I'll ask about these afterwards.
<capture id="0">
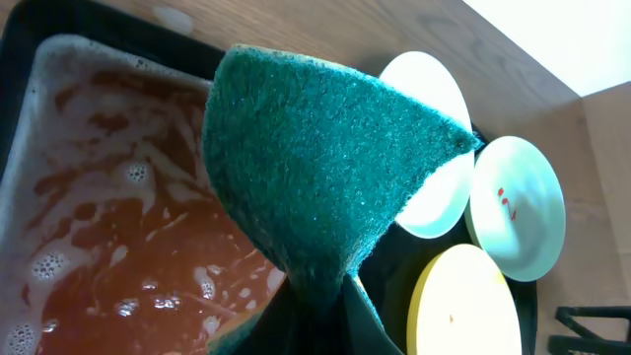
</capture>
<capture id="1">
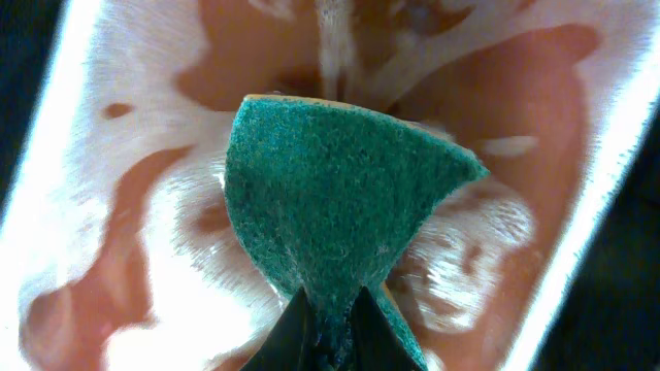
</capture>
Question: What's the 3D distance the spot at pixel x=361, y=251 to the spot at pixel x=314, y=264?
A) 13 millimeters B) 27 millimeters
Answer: A)

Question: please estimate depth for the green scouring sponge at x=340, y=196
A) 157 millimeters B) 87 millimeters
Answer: B)

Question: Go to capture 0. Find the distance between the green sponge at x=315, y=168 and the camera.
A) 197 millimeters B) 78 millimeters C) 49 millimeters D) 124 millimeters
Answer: B)

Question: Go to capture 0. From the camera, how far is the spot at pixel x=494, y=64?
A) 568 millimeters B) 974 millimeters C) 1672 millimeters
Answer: A)

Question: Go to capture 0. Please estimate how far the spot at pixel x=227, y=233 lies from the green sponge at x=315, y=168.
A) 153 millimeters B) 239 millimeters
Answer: A)

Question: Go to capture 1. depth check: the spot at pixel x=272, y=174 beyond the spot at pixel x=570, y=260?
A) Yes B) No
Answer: B)

